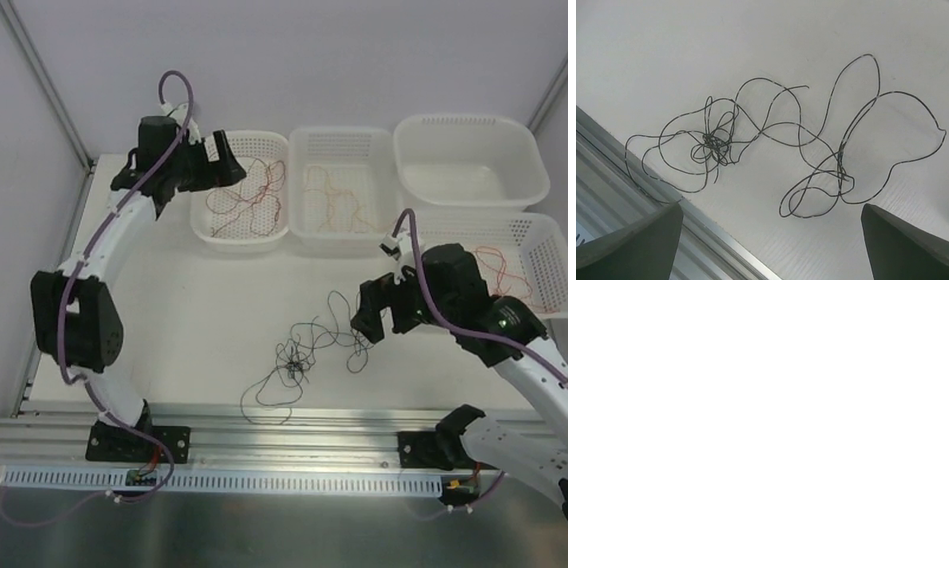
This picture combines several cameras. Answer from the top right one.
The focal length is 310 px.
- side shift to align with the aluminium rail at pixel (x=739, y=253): left: 1.5 in
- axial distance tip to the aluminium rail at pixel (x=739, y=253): 3.5 in
